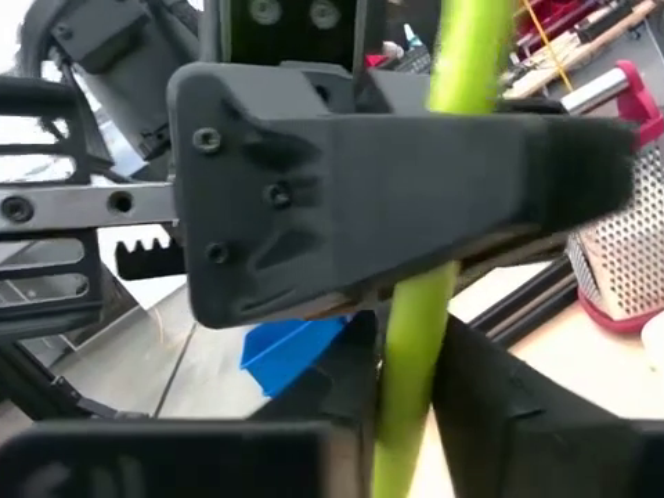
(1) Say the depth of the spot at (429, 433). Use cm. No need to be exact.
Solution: The spot at (429, 433) sits about 50 cm away.
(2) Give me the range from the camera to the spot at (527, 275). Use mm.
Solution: The camera is 590 mm from the spot at (527, 275).
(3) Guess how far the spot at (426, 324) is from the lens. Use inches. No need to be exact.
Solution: The camera is 3 in from the spot at (426, 324).
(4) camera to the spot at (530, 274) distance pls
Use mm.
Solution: The camera is 588 mm from the spot at (530, 274).
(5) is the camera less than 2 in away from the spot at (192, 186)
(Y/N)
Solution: N
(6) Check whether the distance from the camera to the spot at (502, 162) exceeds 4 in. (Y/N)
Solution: N
